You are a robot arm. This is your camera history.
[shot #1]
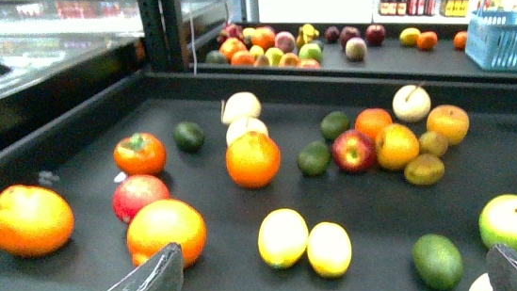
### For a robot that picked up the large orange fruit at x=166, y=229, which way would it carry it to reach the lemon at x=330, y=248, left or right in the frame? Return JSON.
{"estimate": "right"}

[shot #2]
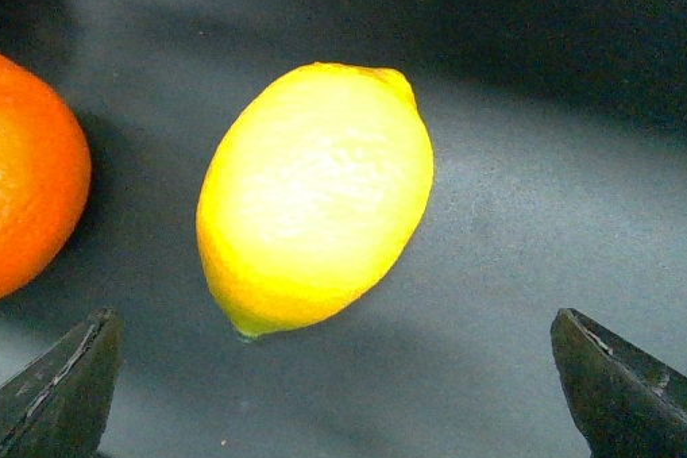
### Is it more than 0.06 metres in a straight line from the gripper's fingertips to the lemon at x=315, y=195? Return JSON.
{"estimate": false}

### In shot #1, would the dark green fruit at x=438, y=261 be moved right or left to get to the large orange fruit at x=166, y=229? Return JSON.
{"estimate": "left"}

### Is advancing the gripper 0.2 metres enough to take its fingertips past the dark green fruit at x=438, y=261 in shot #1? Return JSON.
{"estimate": false}

